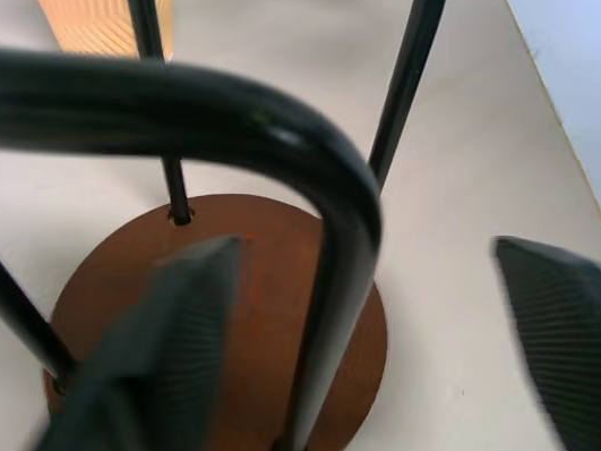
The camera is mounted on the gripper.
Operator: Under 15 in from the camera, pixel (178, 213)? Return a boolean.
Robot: True
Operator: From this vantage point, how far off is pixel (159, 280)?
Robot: 3 in
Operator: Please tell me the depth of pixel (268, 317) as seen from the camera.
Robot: 6 in
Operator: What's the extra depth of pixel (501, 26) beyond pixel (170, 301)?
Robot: 9 in
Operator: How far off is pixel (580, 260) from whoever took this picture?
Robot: 3 in
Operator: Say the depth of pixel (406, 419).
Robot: 6 in
